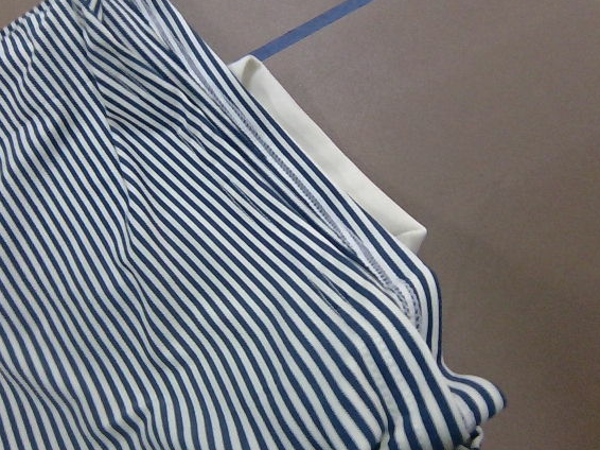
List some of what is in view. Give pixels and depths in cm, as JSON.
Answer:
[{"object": "collar", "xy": [336, 170], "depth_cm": 28.7}, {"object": "striped cloth", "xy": [159, 295], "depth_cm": 25.6}]

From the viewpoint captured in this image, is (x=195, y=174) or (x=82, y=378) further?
(x=195, y=174)

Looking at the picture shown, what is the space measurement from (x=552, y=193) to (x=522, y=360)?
3.84 inches

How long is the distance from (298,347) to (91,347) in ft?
0.370

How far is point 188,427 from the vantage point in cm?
22.4

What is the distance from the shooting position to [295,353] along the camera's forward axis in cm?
22.0

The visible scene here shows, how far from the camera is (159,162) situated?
287mm

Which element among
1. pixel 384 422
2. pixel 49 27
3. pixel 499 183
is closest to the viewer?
pixel 384 422

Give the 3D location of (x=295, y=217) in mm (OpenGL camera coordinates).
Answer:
(-3, 4, -261)

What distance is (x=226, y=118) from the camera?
0.943 ft

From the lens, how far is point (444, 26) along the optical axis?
0.323 metres

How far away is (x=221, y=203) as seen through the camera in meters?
0.270

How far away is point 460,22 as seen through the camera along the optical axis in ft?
1.058

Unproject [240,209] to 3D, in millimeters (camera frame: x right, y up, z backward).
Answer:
(-33, 8, -268)

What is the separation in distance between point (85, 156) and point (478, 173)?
0.773 ft

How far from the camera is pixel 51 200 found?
29.0 cm

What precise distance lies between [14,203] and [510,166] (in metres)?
0.295

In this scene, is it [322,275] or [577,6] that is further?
[577,6]
